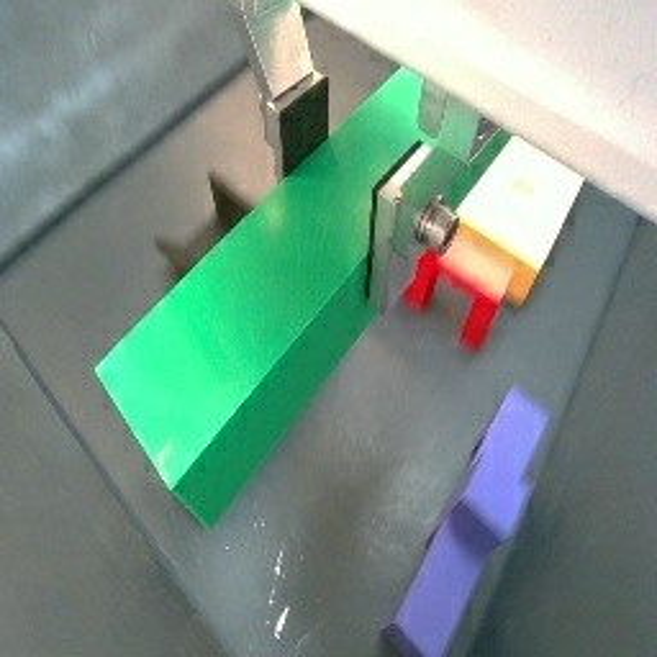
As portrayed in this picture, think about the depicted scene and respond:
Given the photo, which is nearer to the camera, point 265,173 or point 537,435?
point 537,435

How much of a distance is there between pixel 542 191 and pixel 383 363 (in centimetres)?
21.3

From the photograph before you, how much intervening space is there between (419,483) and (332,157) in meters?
0.261

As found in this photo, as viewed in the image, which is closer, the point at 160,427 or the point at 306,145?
the point at 160,427

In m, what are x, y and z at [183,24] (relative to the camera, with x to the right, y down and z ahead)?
(-0.191, -0.316, 0.550)

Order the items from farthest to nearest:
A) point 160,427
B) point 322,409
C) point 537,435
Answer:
point 322,409 > point 537,435 > point 160,427

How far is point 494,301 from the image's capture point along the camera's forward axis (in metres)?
0.344

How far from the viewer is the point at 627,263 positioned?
1.404 ft

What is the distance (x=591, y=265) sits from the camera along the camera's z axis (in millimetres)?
436

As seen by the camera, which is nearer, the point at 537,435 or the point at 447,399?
the point at 537,435

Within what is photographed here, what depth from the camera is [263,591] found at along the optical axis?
12.20 inches

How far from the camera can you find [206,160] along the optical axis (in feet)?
1.698

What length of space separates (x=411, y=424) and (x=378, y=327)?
0.083 m

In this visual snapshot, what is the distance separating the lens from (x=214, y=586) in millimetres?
312

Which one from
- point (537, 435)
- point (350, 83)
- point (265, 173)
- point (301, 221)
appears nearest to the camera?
point (301, 221)

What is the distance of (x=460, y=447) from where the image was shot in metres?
0.355

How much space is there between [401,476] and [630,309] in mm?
249

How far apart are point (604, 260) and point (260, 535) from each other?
1.382 feet

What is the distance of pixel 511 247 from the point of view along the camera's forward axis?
15.00 inches

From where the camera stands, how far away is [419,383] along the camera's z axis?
1.252 feet

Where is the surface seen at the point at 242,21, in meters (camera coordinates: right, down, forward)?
(-0.022, -0.066, 0.113)

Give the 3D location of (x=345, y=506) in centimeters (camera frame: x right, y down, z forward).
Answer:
(2.0, 11.2, 33.5)

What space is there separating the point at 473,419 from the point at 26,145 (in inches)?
21.04
